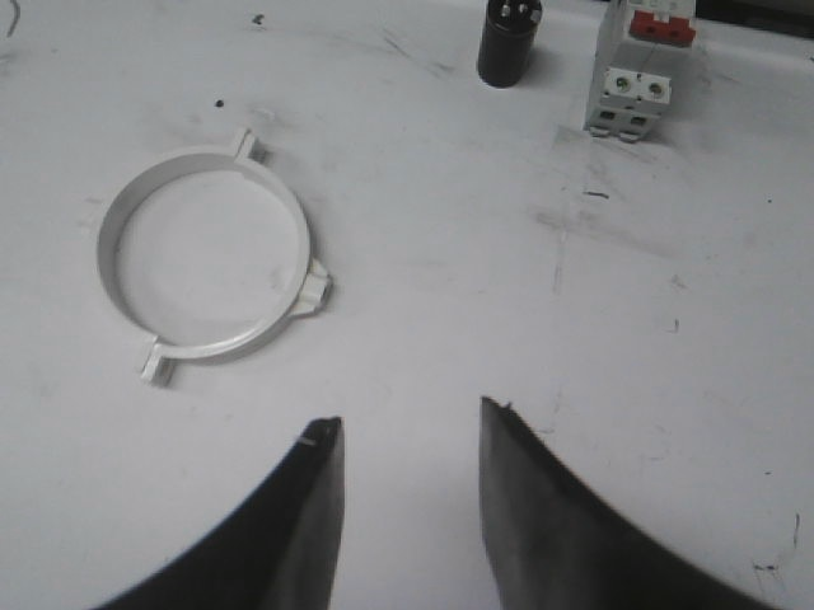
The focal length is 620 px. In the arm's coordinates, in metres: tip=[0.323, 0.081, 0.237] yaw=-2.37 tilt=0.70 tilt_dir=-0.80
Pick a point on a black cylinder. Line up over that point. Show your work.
Black cylinder: pixel (515, 38)
Going straight down, the gripper lands at: (417, 497)
Error right in the picture ~ 0.059 m
Error up in the picture ~ 0.238 m
Picture right, in the arm's axes = (cos(yaw), sin(yaw)) = (cos(-2.37), sin(-2.37)) = (-0.717, -0.697)
Picture up, in the arm's axes = (-sin(yaw), cos(yaw)) = (0.697, -0.717)
Move = error right * picture right + error up * picture up = 0.059 * (-0.717, -0.697) + 0.238 * (0.697, -0.717) = (0.124, -0.212) m
Goal = tip + move = (0.323, 0.081) + (0.124, -0.212) = (0.447, -0.131) m
Distance to move = sqrt(0.124**2 + (-0.212)**2) = 0.246 m
Lined up already (within 0.02 m)? 0.246 >= 0.02, so no
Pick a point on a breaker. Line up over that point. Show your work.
Breaker: pixel (645, 34)
Going straight down, the gripper lands at: (417, 497)
Error right in the picture ~ 0.119 m
Error up in the picture ~ 0.217 m
Picture right, in the arm's axes = (cos(yaw), sin(yaw)) = (cos(-2.37), sin(-2.37)) = (-0.717, -0.697)
Picture up, in the arm's axes = (-sin(yaw), cos(yaw)) = (0.697, -0.717)
Move = error right * picture right + error up * picture up = 0.119 * (-0.717, -0.697) + 0.217 * (0.697, -0.717) = (0.066, -0.239) m
Goal = tip + move = (0.323, 0.081) + (0.066, -0.239) = (0.389, -0.158) m
Distance to move = sqrt(0.066**2 + (-0.239)**2) = 0.248 m
Lined up already (within 0.02 m)? 0.248 >= 0.02, so no
